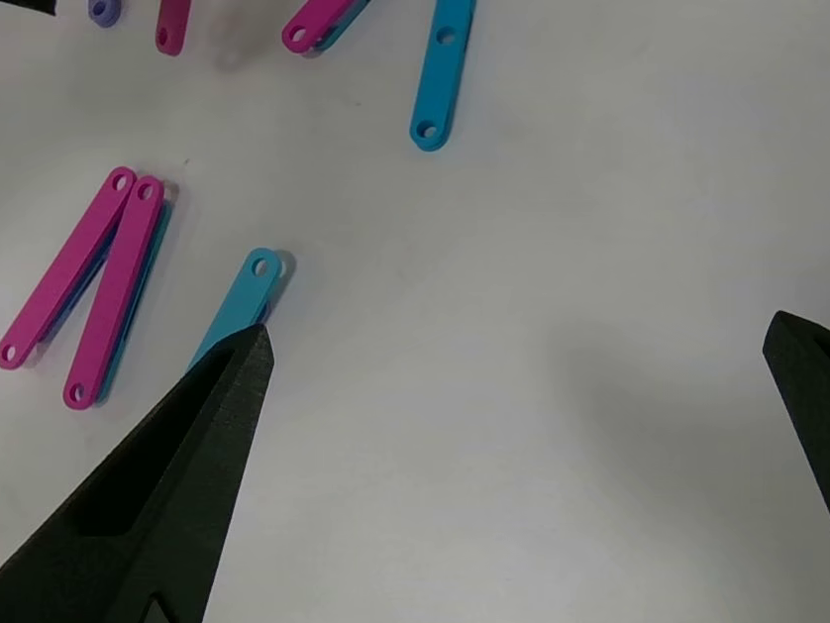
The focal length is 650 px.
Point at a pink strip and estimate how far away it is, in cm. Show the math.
Location: (61, 278)
Opposite edges: (3, 367), (132, 171)
Span in the image = sqrt((132 - 3)**2 + (367 - 171)**2) = 235 px
True span ~ 12.9 cm
Distance = focal length * true span / span in the image = 650 * 12.9 / 235 = 35.7 cm
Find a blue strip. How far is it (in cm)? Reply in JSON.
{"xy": [445, 33], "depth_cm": 31.7}
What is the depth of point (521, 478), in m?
0.267
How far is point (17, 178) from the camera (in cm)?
39.2
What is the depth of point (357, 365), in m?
0.299
